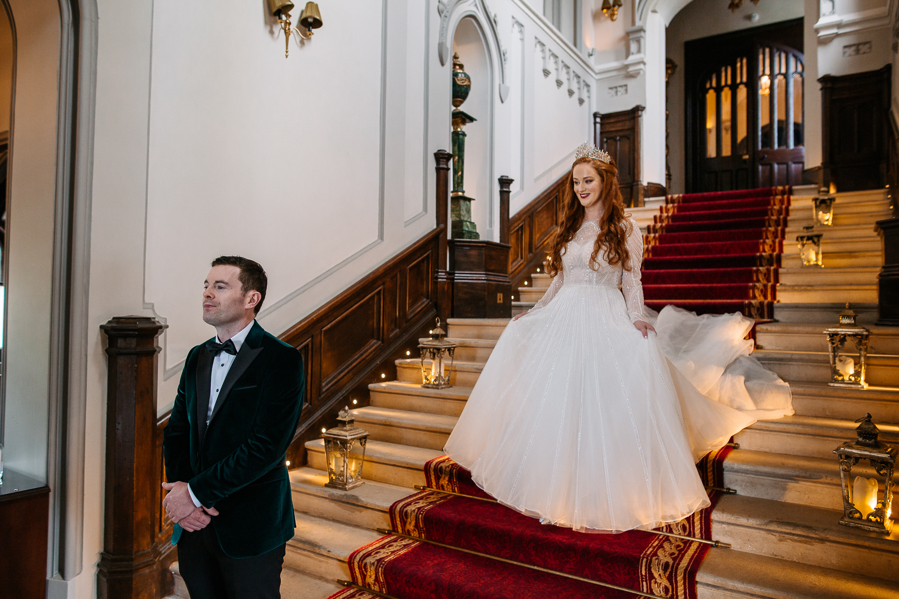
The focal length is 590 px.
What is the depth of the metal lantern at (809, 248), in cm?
468.4
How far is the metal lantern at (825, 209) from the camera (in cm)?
561.3
